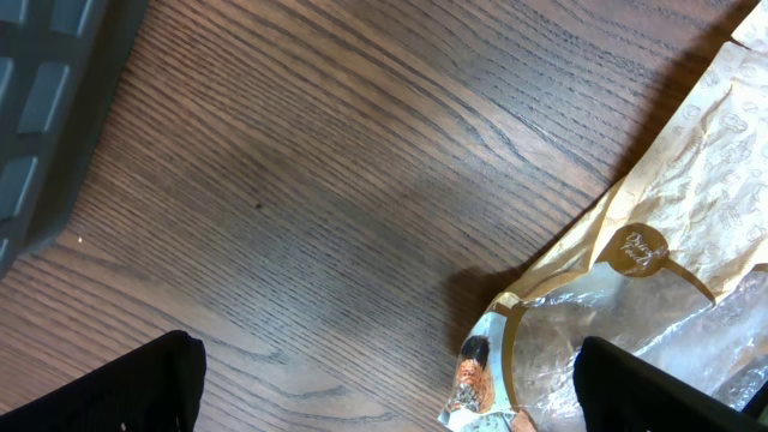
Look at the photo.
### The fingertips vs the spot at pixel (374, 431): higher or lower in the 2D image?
In the 2D image, the fingertips appear higher than the spot at pixel (374, 431).

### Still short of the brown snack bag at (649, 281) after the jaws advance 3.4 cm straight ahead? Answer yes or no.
Yes

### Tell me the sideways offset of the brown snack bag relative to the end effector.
For the brown snack bag: 10.9 cm right.

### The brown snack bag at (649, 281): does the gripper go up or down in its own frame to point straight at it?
The gripper should go down.

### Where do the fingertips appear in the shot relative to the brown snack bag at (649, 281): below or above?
The fingertips appear below the brown snack bag at (649, 281) in the shot.

